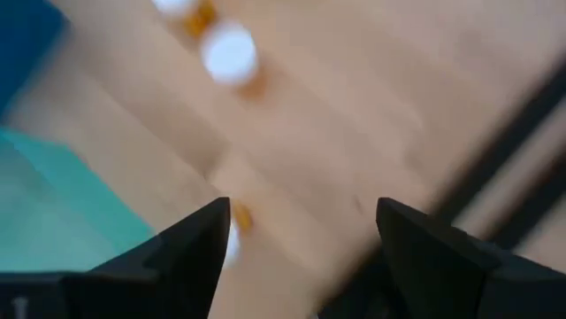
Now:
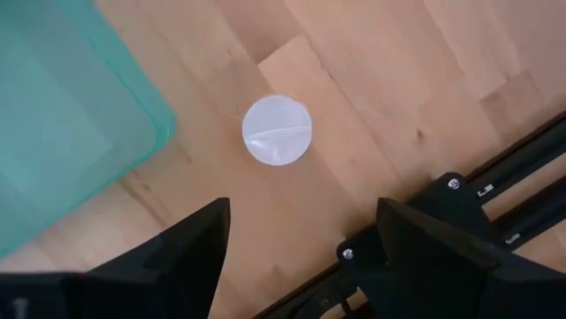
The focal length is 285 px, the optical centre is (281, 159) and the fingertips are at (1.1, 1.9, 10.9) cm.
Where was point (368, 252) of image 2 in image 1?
[347, 310]
